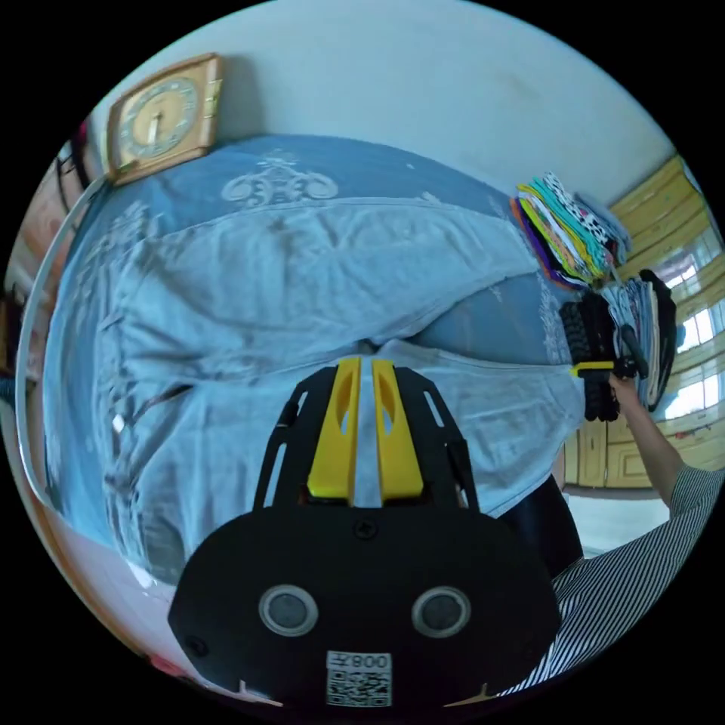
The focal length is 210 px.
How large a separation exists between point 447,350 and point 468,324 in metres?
0.09

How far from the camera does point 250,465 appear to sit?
0.749 ft

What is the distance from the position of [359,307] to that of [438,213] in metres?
0.43

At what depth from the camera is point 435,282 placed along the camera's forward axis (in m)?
0.39

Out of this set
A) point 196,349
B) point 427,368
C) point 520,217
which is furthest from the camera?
point 520,217

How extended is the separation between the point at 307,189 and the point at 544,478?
857mm

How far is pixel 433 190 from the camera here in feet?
1.67

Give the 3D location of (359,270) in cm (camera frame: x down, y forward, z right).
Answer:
(-16.9, 34.7, -1.4)

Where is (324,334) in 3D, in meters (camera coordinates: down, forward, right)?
(-0.046, 0.288, -0.059)

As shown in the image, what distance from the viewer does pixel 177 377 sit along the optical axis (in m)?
0.21

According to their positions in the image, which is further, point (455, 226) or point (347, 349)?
point (455, 226)

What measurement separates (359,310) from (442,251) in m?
0.28

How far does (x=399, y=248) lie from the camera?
39.2 cm

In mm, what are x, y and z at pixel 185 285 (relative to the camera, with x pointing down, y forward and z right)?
(-125, 238, -278)

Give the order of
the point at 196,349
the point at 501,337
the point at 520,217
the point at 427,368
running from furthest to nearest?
the point at 520,217 > the point at 501,337 > the point at 427,368 > the point at 196,349

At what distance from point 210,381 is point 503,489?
1.671 ft

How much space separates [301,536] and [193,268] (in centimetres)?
39.1

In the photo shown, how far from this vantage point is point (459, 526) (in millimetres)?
46

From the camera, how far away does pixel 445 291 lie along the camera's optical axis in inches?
15.61

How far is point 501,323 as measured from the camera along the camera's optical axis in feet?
1.46

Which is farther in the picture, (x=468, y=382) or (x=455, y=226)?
(x=455, y=226)

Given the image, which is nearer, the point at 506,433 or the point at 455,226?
the point at 506,433

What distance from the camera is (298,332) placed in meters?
0.28
